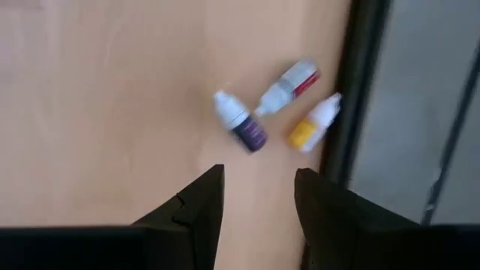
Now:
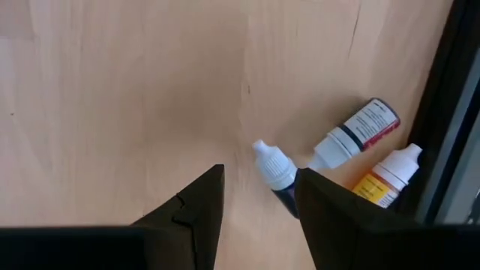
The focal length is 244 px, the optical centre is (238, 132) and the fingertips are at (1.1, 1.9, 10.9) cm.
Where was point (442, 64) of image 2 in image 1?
[351, 27]
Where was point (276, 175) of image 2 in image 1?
[232, 116]
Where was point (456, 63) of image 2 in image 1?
[358, 27]
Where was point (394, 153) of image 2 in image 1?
[321, 102]
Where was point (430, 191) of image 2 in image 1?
[345, 130]
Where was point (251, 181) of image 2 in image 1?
[214, 126]
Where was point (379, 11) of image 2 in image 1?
out of view
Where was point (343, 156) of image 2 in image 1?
[281, 100]
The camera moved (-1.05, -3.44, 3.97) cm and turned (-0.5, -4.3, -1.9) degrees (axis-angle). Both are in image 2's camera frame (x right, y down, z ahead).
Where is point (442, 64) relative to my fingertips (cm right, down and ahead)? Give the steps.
Same point in image 1: (351, 27)
Lens distortion: small
Corrected for the turn = (351, 27) rotated by (0.5, 4.3, 1.9) degrees = (378, 25)
Shift in x = 378 - 442 = -64 px
Pixels from centre = 378 - 238 = 140 px
Depth = (focal length × move right - pixels from centre × move ahead) / shift = (244 × (-1.05) - 140 × 3.97) / (-64) = (-256.2 - 555.8) / (-64) = -812 / (-64) = 12.7 cm
Right of the camera = (x - centre x) × depth / focal length = (442 - 238) × 12.7 / 244 = 10.6 cm
Down from the camera = (y - centre y) × depth / focal length = (64 - 132) × 12.7 / 244 = -3.5 cm
From the fingertips = (right, down, depth) - fingertips = (10.6, -3.5, 12.7) - (1.1, 1.9, 10.9) = (9.5, -5.4, 1.8) cm
Between the fingers? no
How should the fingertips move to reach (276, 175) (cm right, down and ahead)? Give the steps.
Same point in image 1: (232, 116)
Lens distortion: small
Corrected for the turn = (232, 116) rotated by (0.5, 4.3, 1.9) degrees = (251, 114)
Shift in y = 114 - 175 = -61 px
Pixels from centre = 114 - 132 = -18 px
Depth = (focal length × move down - pixels from centre × move ahead) / shift = (244 × (-3.44) - (-18) × 3.97) / (-61) = (-839.36 - (-71.46)) / (-61) = -767.9 / (-61) = 12.6 cm
Right of the camera = (x - centre x) × depth / focal length = (276 - 238) × 12.6 / 244 = 2.0 cm
Down from the camera = (y - centre y) × depth / focal length = (175 - 132) × 12.6 / 244 = 2.2 cm
From the fingertips = (right, down, depth) - fingertips = (2.0, 2.2, 12.6) - (1.1, 1.9, 10.9) = (0.9, 0.3, 1.7) cm
Between the fingers? maybe
